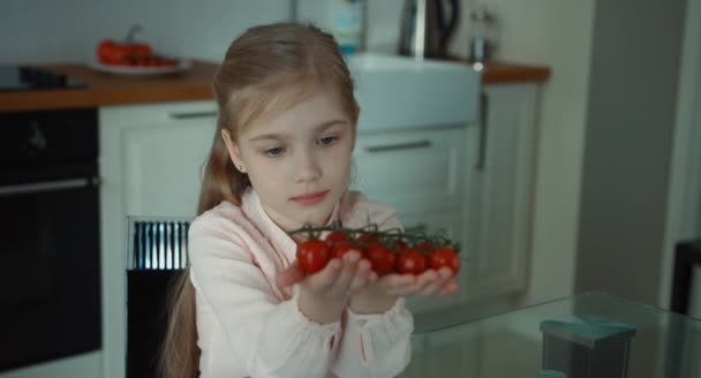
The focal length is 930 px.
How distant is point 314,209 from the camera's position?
3.53 feet

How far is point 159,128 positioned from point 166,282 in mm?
1188

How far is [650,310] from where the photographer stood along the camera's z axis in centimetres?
132

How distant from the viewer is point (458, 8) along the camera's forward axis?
130 inches

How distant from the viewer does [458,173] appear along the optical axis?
113 inches

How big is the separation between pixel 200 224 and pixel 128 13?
69.0 inches

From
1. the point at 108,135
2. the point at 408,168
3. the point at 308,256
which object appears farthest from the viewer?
the point at 408,168

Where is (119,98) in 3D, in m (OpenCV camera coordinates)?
(-0.54, -0.21, 2.18)

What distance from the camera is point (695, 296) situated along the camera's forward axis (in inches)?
124

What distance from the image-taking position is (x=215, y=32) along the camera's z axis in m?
2.95

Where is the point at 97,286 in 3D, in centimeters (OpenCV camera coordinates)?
(-62, 24, 228)

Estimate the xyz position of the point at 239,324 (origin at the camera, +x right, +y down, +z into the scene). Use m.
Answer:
(-0.13, 0.15, 1.06)

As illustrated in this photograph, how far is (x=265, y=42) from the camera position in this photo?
111 centimetres

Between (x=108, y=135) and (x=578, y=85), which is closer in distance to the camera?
(x=108, y=135)

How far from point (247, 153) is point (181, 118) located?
4.10ft

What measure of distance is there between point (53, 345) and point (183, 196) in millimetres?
479

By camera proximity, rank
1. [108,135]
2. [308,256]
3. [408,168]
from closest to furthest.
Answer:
1. [308,256]
2. [108,135]
3. [408,168]

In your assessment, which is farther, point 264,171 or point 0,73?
point 0,73

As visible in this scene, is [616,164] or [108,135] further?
[616,164]

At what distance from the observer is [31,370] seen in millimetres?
2232

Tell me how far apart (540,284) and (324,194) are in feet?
6.99

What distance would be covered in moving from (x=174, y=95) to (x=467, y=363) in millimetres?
1255

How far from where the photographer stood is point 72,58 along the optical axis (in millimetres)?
2707
